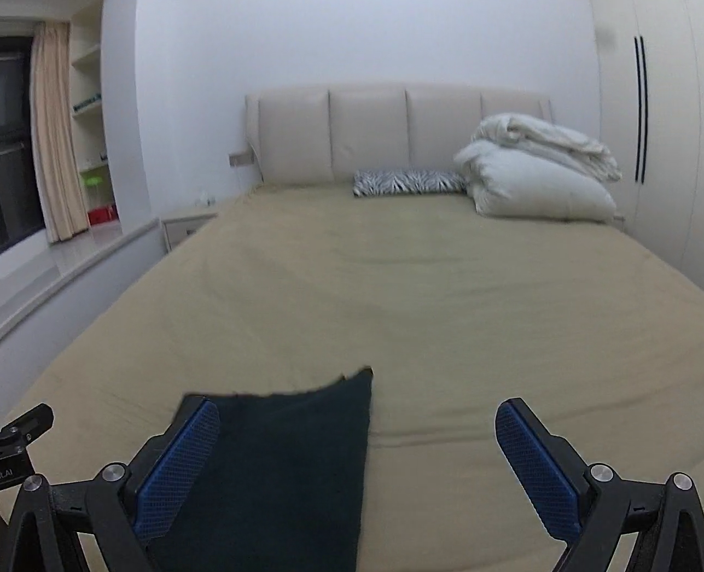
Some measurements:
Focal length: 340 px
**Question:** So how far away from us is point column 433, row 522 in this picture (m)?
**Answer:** 0.35 m.

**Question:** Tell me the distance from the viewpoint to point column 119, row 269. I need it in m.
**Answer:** 1.72 m.

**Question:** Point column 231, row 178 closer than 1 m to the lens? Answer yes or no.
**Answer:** No.

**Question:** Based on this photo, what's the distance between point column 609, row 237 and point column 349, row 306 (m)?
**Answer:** 1.25 m.

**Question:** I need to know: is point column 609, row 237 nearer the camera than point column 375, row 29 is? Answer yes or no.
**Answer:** Yes.

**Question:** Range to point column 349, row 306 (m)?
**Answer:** 0.83 m.

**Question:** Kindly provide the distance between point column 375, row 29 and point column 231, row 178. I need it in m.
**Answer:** 1.43 m.

